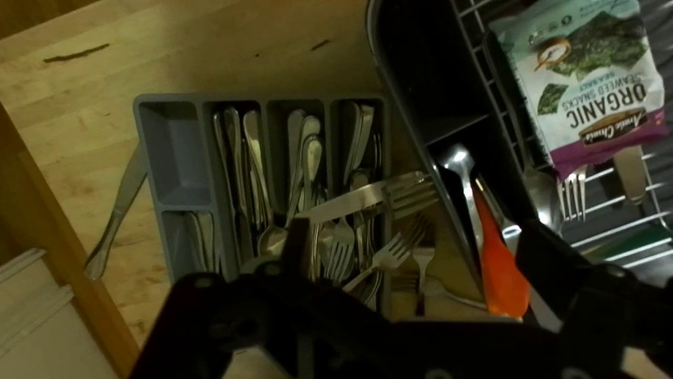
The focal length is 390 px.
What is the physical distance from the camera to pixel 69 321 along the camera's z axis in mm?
1713

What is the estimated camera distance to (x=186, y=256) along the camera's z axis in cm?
47.3

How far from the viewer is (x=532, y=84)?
0.964ft

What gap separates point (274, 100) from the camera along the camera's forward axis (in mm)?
374

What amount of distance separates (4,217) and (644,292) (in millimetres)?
2109

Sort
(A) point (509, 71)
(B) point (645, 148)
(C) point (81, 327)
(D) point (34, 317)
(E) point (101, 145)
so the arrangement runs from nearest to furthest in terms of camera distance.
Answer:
(A) point (509, 71), (B) point (645, 148), (E) point (101, 145), (D) point (34, 317), (C) point (81, 327)

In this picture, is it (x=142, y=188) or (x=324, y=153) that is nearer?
(x=324, y=153)

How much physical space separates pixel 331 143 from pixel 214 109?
4.87 inches

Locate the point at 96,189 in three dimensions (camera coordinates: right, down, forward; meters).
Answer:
(-0.299, -0.002, 0.474)

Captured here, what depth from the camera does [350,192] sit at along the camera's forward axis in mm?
378

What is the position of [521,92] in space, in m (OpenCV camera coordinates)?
(0.140, -0.076, 0.297)

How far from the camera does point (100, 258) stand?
0.51 m

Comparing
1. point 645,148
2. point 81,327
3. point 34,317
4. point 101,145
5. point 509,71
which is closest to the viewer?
point 509,71

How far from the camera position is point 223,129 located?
1.324 ft

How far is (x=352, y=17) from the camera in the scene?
37.1 cm

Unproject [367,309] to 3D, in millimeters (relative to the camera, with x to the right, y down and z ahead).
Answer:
(7, 28, 91)

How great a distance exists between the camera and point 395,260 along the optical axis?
1.337ft

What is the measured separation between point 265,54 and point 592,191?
1.133 ft

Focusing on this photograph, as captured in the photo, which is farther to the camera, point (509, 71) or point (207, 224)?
point (207, 224)

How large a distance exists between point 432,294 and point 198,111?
1.103 feet

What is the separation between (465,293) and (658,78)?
11.43 inches

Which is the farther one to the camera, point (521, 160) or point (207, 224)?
point (207, 224)

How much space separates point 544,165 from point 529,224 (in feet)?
0.73
